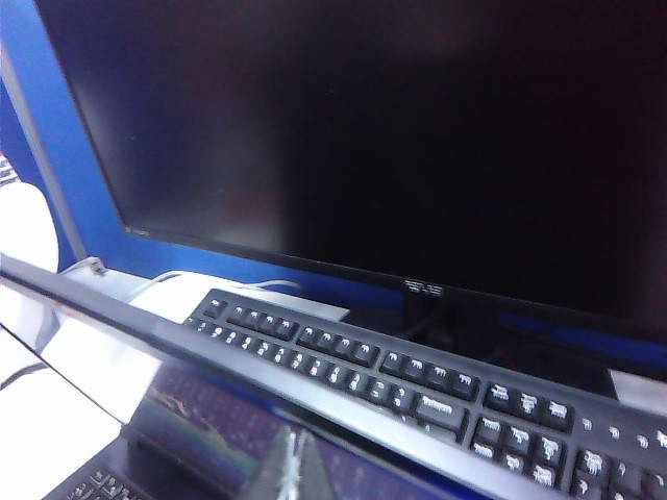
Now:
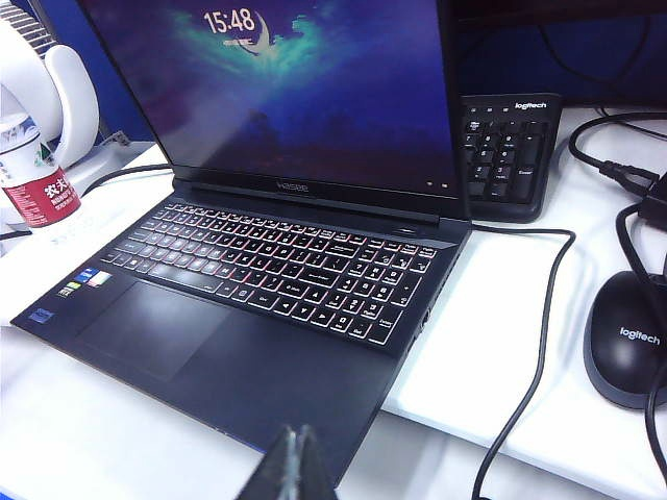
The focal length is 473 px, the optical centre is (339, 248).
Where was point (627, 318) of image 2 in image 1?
out of view
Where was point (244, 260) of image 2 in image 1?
out of view
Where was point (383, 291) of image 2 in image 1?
out of view
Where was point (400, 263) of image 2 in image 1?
out of view
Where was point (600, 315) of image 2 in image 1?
out of view
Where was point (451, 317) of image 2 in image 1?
out of view
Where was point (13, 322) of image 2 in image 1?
out of view
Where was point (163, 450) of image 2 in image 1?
out of view
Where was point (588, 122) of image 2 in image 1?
out of view
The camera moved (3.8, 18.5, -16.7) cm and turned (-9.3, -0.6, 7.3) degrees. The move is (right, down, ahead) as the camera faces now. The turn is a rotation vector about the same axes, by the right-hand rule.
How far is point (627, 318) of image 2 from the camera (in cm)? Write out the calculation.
Match in image 1: out of view, so can't triangulate
Estimated depth ≈ 27.9 cm
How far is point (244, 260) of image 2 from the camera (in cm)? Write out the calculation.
Match in image 1: out of view, so can't triangulate
Estimated depth ≈ 43.8 cm
